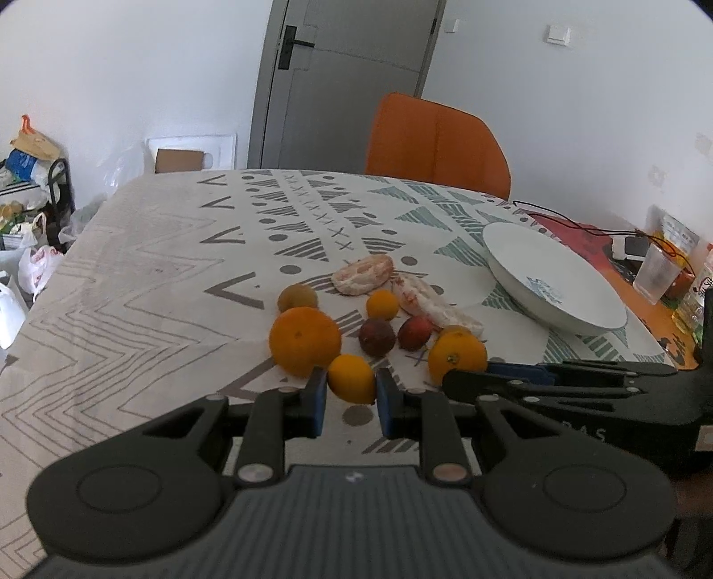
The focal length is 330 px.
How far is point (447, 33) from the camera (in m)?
1.276
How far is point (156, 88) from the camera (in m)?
1.104
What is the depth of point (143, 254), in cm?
25.2
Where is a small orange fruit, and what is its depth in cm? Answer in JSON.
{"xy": [305, 338], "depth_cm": 18.1}
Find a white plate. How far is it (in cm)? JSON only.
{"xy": [540, 272], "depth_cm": 37.9}
